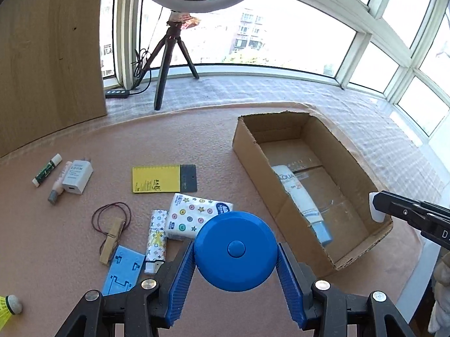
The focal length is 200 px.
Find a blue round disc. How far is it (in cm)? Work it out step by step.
Pixel: (235, 246)
Opposite edges: (194, 251), (277, 251)
Size in the image = 277 - 194 = 83 px
True size ~ 4.8 cm
Distance = focal length * true size / size in the image = 200 * 4.8 / 83 = 11.6 cm
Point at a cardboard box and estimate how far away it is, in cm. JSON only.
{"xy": [297, 141], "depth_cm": 39.0}
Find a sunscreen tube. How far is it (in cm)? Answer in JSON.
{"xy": [300, 197], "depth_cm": 26.8}
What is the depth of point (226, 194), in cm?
28.8
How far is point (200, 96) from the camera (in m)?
0.436
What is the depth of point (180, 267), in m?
0.092
